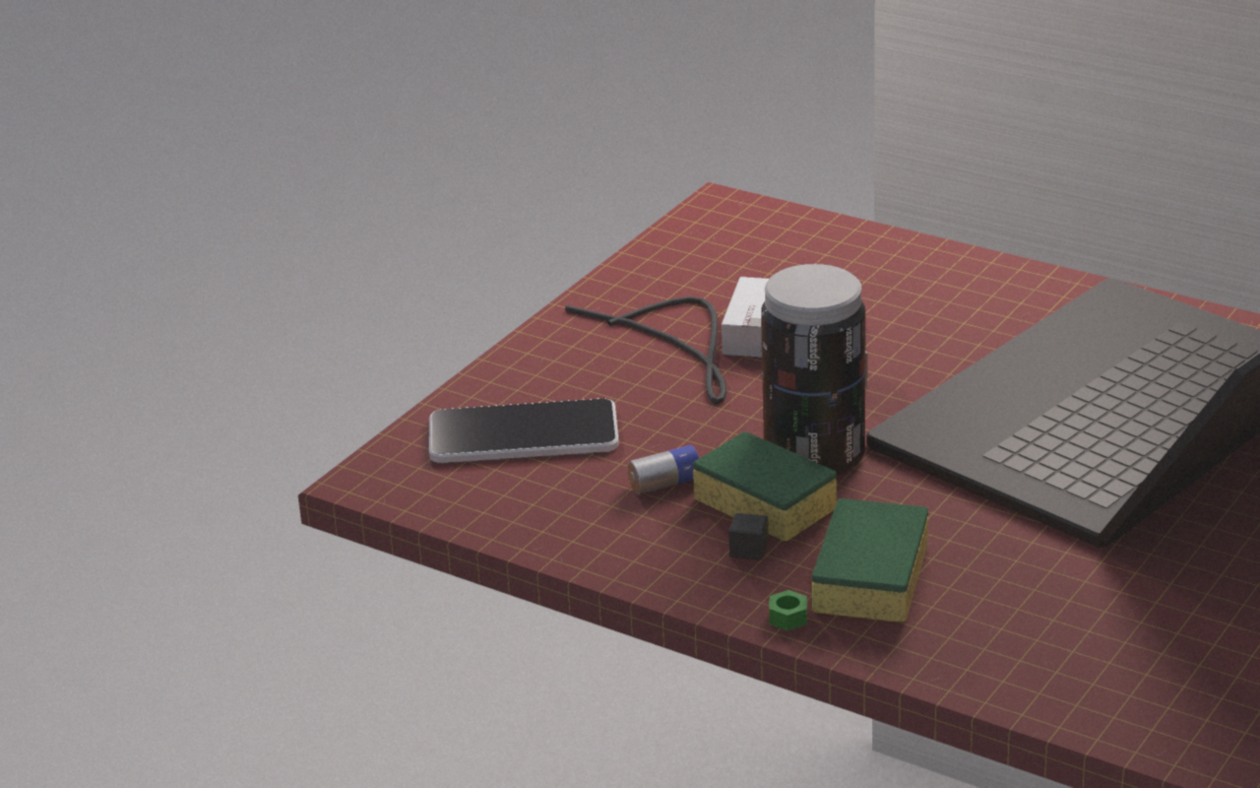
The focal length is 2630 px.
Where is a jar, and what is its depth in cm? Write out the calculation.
Position in the image: (814, 364)
Edge pixels: (813, 264), (813, 461)
Apparent span = 461 - 264 = 197 px
Actual span: about 14.6 cm
Distance from the camera = focal length * actual span / apparent span = 2630 * 14.6 / 197 = 194.9 cm
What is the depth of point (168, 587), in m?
3.489
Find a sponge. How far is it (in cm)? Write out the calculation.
Position in the image: (765, 484)
Edge pixels: (700, 457), (826, 513)
Apparent span = sqrt((826 - 700)^2 + (513 - 457)^2) = 138 px
Actual span: about 10.2 cm
Distance from the camera = focal length * actual span / apparent span = 2630 * 10.2 / 138 = 194.4 cm
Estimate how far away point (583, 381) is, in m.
2.112
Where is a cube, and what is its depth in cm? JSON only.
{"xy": [748, 536], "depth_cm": 187.5}
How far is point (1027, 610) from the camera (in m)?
1.818
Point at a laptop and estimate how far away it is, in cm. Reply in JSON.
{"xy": [1090, 412], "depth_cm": 201.3}
